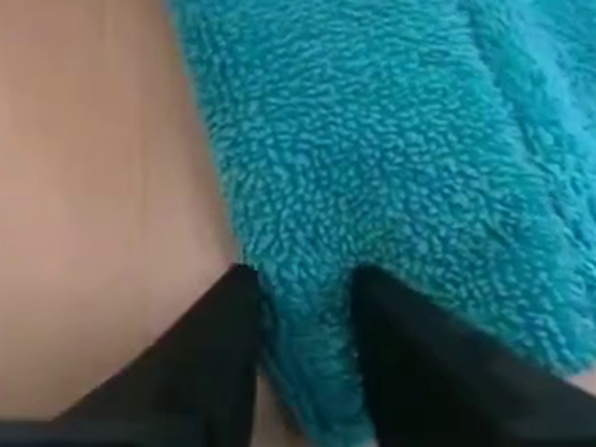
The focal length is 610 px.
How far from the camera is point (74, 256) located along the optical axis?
100mm

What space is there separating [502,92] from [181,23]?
0.063m

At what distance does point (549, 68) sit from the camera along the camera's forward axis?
12.6cm

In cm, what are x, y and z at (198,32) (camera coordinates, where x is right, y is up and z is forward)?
(-1.9, 3.6, 11.3)

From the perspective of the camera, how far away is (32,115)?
103mm

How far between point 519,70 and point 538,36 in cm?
1.1

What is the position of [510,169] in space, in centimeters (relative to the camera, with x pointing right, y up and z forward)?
(3.8, 1.0, 11.4)

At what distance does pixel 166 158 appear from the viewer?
0.109m

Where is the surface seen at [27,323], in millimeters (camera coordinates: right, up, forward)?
(-43, -16, 94)

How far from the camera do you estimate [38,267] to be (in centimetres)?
9.7

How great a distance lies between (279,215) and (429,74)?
0.041 meters

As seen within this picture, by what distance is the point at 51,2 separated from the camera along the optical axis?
4.29 inches

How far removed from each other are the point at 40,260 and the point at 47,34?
0.042 meters

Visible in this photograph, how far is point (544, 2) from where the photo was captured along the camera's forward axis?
5.22 inches

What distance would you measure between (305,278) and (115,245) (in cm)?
3.3

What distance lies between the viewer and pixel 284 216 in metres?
0.106

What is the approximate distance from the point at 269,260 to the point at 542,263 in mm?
47

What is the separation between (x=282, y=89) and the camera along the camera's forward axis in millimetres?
112
